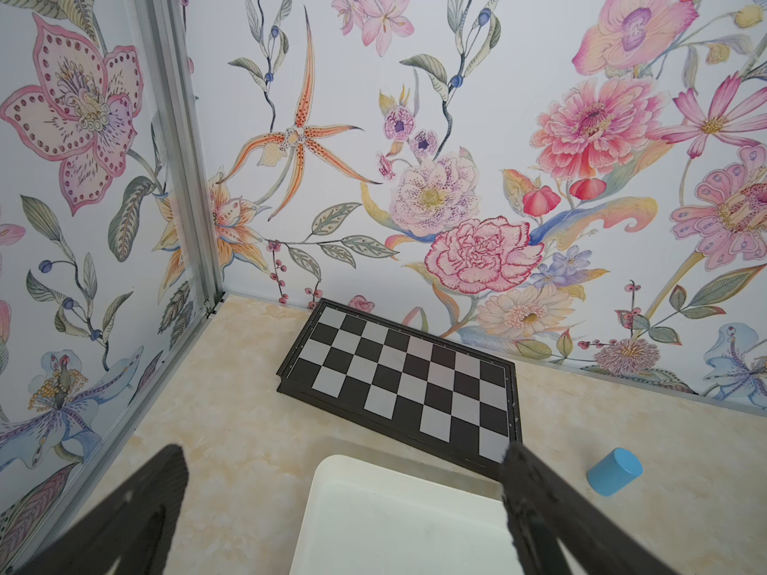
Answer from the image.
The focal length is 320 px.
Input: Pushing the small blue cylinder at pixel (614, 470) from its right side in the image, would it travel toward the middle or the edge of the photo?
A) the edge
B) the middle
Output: B
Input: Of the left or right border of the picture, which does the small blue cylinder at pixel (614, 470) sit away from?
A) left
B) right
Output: A
